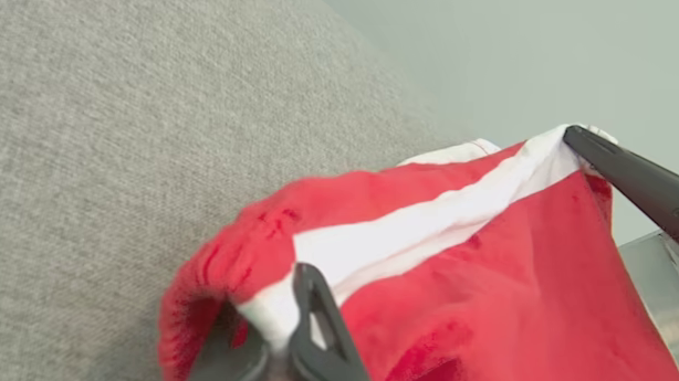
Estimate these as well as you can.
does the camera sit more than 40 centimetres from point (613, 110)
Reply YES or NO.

YES

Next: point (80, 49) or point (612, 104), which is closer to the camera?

point (80, 49)

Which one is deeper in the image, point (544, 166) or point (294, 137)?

point (544, 166)

